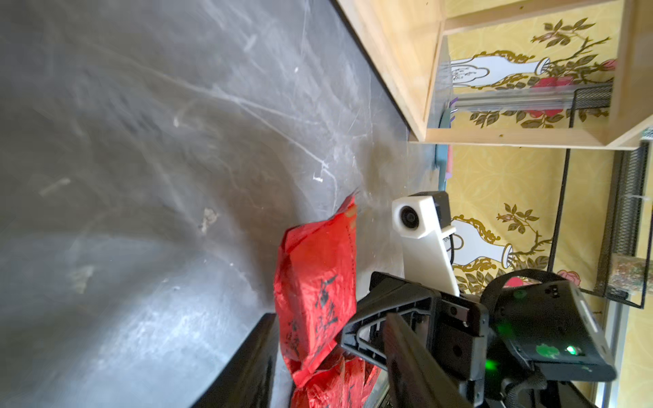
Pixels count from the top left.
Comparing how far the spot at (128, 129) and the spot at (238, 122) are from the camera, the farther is the spot at (238, 122).
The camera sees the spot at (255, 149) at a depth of 0.124 m.
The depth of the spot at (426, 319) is 0.177 m.
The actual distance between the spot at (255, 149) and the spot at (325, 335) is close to 0.097 m.
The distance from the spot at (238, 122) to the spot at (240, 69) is 0.023 m.
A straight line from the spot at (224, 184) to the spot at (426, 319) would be 0.172 m long.
